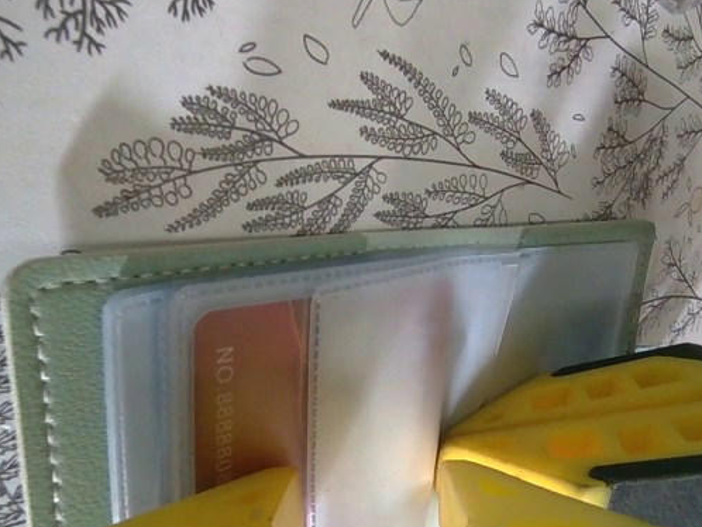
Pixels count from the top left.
### Estimate the real-world distance between pixel (123,171) and pixel (479,386).
(A) 9.0 cm
(B) 4.4 cm
A

### How much distance separates the camera from pixel (479,386)?
(A) 12.8 cm
(B) 9.0 cm
A

### For my depth test, please say which of pixel (510,367) and pixel (348,62) is the farther object.
(A) pixel (510,367)
(B) pixel (348,62)
A

### Pixel (123,171) — depth?
(A) 4.4 cm
(B) 13.8 cm
(C) 7.8 cm
(D) 2.5 cm
C

### What is the depth value of pixel (588,417)?
(A) 5.5 cm
(B) 11.4 cm
B

